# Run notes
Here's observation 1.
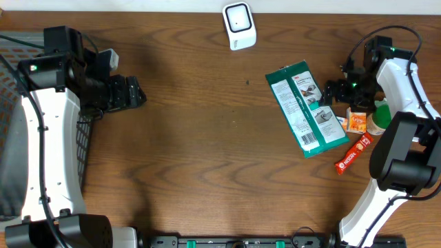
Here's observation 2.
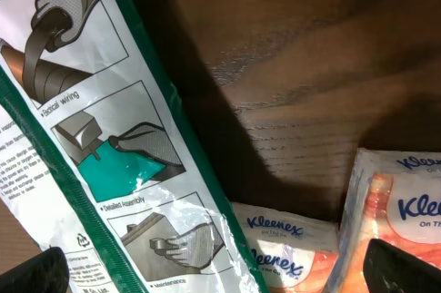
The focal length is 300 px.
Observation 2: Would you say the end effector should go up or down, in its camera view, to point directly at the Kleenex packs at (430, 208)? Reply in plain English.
Up.

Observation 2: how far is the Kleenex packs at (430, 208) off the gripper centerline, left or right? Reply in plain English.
Should be 0.078 metres to the right.

